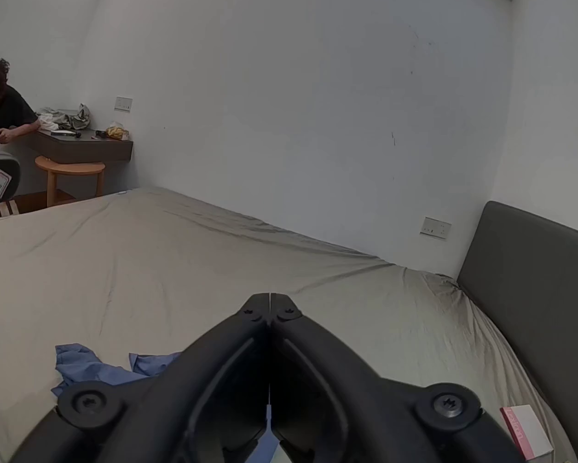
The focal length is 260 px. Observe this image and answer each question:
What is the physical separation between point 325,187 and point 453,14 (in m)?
1.339

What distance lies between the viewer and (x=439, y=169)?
125.5cm

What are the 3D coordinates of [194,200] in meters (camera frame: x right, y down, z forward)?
(-0.583, -0.183, 1.533)

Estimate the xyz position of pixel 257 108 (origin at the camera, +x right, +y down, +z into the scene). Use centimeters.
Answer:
(-17.0, -67.6, 133.2)

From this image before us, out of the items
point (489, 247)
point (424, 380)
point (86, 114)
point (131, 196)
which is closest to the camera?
point (424, 380)

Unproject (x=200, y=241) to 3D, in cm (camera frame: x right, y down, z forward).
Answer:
(-36.9, 4.9, 106.3)

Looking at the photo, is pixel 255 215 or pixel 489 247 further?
pixel 255 215

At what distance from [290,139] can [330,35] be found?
0.644m

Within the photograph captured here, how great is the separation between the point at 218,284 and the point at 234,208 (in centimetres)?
76.8

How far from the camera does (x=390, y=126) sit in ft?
4.074

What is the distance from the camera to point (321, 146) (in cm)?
133.5

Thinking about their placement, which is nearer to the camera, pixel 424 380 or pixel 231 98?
pixel 424 380

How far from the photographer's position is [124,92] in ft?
4.728

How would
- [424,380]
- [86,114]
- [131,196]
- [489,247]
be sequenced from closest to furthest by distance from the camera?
[424,380] < [489,247] < [131,196] < [86,114]

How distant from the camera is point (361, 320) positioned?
84.8cm

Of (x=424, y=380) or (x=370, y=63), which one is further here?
(x=370, y=63)

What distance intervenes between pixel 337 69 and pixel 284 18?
1.473 ft

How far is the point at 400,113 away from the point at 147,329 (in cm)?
142.8

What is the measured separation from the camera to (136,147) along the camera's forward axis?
1539 millimetres

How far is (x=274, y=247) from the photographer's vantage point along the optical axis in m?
1.221

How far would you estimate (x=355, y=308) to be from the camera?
907 millimetres

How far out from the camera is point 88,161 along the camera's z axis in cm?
121.0

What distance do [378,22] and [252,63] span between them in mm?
769
